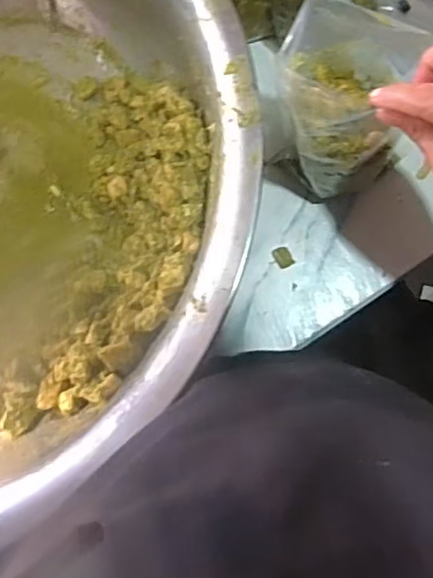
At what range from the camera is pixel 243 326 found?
0.56 metres

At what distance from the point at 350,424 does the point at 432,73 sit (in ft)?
0.63

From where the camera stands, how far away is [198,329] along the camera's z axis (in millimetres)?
385

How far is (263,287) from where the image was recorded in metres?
0.56

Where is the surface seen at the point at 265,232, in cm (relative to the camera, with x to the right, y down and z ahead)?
(4.7, -5.9, 55.8)

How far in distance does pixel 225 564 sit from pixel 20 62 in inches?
21.16

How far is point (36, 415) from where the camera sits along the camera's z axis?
0.51m

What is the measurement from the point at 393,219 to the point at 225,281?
25.6cm

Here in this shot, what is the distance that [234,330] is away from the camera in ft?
1.82

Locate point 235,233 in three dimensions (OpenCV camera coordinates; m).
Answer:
(0.013, -0.041, 0.392)

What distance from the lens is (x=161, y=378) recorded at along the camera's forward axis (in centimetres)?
38.4

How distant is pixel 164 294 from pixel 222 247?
0.261ft

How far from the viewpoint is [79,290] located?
51.7cm

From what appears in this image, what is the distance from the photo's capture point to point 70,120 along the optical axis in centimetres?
57.2

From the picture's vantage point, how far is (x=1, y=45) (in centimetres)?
59.4

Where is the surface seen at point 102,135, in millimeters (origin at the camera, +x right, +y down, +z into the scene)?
(-114, -157, 562)
